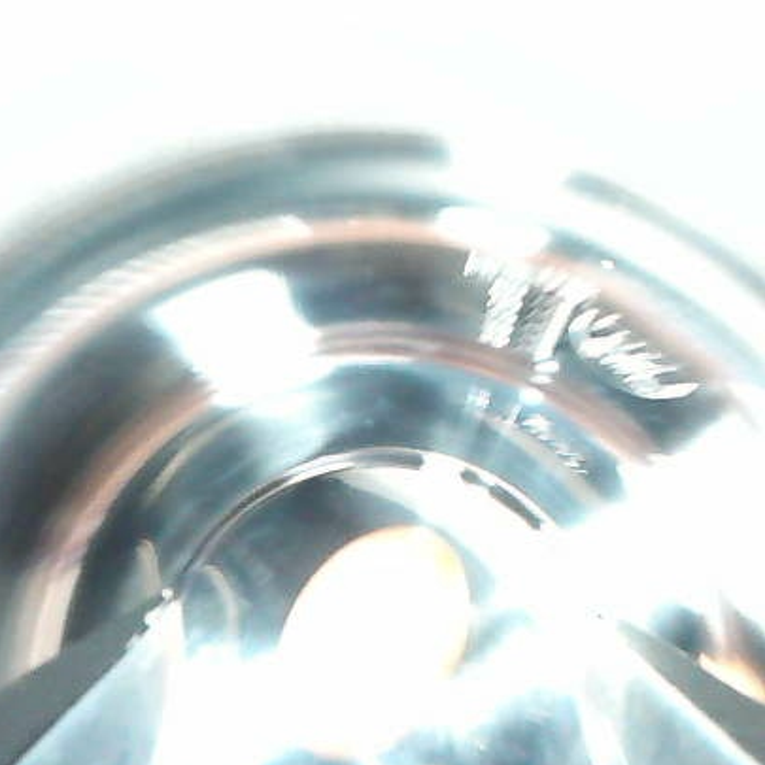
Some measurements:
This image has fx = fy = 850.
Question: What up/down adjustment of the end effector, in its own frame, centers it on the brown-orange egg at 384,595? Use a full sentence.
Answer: For the arm to point straight at the brown-orange egg at 384,595, its up/down shift in the gripper's frame is 6.6 cm down.

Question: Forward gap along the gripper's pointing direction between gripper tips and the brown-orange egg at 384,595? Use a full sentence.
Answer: The remaining forward travel before the fingers are even with the brown-orange egg at 384,595 is 11.6 cm.

